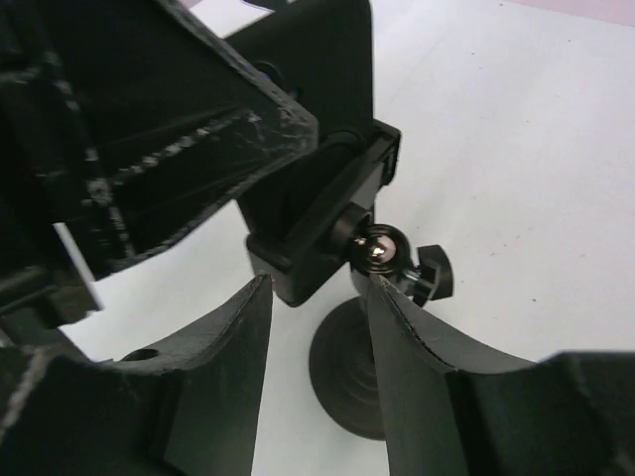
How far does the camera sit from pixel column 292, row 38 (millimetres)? 133
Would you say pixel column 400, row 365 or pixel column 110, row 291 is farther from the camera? pixel column 110, row 291
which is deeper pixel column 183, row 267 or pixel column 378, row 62 pixel column 378, row 62
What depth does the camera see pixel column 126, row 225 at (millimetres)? 96
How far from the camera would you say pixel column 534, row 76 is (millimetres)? 470
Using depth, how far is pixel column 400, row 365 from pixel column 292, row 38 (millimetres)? 111
